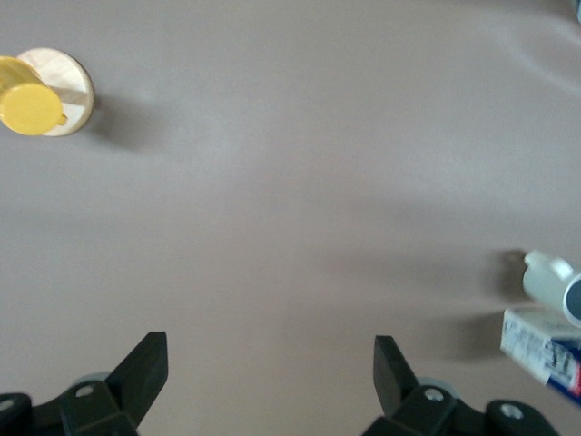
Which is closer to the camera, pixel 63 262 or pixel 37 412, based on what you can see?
pixel 37 412

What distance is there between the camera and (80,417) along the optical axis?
0.092m

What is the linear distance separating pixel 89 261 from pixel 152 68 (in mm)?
335

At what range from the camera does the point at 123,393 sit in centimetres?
11.4

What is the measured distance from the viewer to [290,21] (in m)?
0.537

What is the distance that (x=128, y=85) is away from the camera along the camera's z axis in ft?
1.806

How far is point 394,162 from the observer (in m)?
0.571

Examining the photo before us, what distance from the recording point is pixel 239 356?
24.47 inches

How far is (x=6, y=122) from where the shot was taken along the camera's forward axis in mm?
409

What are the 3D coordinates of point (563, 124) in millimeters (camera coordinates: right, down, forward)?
(436, -157, 564)

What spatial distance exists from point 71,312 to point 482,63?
2.621 feet

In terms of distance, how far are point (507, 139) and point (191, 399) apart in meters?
0.704

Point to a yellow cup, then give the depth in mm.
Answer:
(27, 108), 413 mm

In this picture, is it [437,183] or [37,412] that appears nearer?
[37,412]

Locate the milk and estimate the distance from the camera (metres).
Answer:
(543, 349), 0.519 metres

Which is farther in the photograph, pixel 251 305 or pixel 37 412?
pixel 251 305

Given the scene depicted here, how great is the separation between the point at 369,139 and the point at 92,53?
0.454 m

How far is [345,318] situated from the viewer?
0.612m

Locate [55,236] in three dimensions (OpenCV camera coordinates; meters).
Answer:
(-0.400, 0.025, 0.587)
